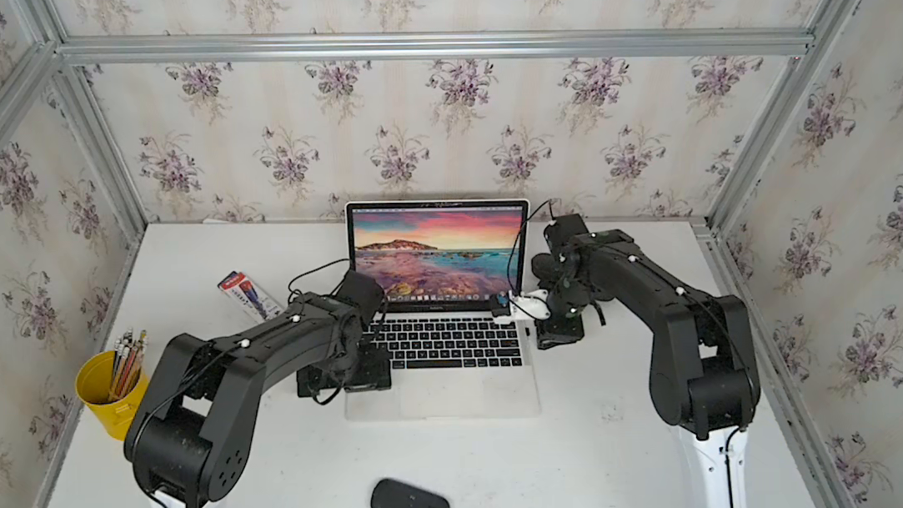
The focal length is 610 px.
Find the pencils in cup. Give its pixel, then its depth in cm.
(128, 358), 84.0 cm
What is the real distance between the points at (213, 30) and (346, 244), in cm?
40.3
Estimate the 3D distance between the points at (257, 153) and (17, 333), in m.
0.502
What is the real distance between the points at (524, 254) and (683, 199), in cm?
44.4
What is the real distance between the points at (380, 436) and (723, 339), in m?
0.510
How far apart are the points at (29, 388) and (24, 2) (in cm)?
57.4
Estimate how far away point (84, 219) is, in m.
1.086
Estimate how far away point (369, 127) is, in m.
1.119
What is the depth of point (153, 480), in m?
0.543
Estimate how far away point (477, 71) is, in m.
1.038
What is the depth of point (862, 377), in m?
0.925
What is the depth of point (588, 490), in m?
0.886
